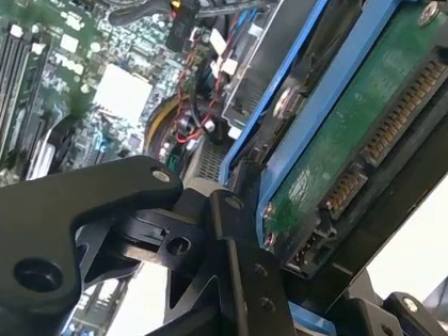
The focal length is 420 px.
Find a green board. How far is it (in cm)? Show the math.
Pixel: (404, 43)
Edge pixels: (276, 235), (417, 23)
Span in pixels = √((417 − 276)² + (235 − 23)²) = 255 px
Real span ≈ 6.2 cm
Distance = focal length × real span / span in pixels = 420 × 6.2 / 255 = 10.2 cm
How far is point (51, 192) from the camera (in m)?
0.084
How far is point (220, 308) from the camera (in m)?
0.086
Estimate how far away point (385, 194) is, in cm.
9.8
